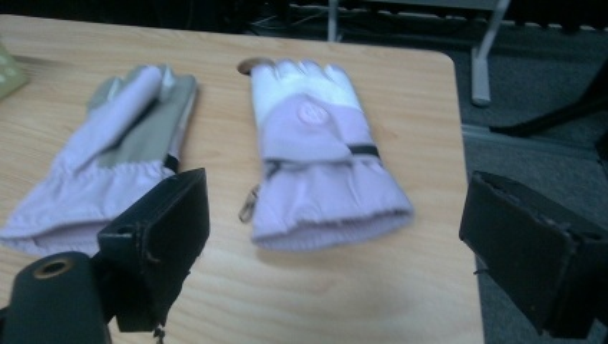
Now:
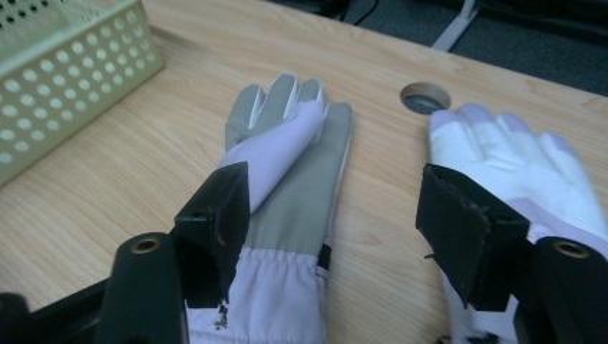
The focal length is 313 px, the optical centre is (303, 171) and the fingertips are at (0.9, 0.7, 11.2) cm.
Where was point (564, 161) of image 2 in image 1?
[336, 75]
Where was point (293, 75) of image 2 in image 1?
[146, 65]
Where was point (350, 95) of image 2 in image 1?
[199, 74]
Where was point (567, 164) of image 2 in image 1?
[336, 75]
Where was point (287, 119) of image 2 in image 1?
[132, 82]
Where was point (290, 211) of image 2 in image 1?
[140, 141]
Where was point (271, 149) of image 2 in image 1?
[120, 105]
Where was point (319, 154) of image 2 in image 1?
[166, 105]
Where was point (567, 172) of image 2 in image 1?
[335, 79]
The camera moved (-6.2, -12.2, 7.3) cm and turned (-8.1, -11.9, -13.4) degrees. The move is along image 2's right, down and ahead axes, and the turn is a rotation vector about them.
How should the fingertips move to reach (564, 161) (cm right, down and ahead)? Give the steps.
In image 1: (336, 75)
Lens distortion: small
Without the rotation = (336, 75) rotated by (8.1, 11.9, 13.4) degrees = (437, 37)
Parallax in x = 437 - 564 = -127 px
Pixels from centre = 437 - 303 = 134 px
Depth = (focal length * move right - pixels from centre * move ahead) / parallax = (313 * (-6.2) - 134 * 7.3) / (-127) = (-1940.6 - 978.2) / (-127) = -2918.8 / (-127) = 23.0 cm
Right of the camera ≈ 19.4 cm
Down from the camera ≈ -0.8 cm
Offset = (right, down, depth) - fingertips = (19.4, -0.8, 23.0) - (0.9, 0.7, 11.2) = (18.5, -1.5, 11.8) cm
Is that point where the fingertips would close? no
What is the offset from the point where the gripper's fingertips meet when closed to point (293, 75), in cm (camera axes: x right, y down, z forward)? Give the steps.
In image 1: (146, 65)
Lens distortion: small
Without the rotation = (146, 65) rotated by (8.1, 11.9, 13.4) degrees = (246, -4)
Parallax in y = -4 - 75 = -79 px
Pixels from centre = -4 - 171 = -175 px
Depth = (focal length * move down - pixels from centre * move ahead) / parallax = (313 * (-12.2) - (-175) * 7.3) / (-79) = (-3818.6 - (-1277.5)) / (-79) = -2541.1 / (-79) = 32.2 cm
Right of the camera = (x - centre x) * depth / focal length = (293 - 303) * 32.2 / 313 = -1.0 cm
Down from the camera = (y - centre y) * depth / focal length = (75 - 171) * 32.2 / 313 = -9.9 cm
Offset = (right, down, depth) - fingertips = (-1.0, -9.9, 32.2) - (0.9, 0.7, 11.2) = (-1.9, -10.6, 21.0) cm
Is that point where the fingertips would close? no
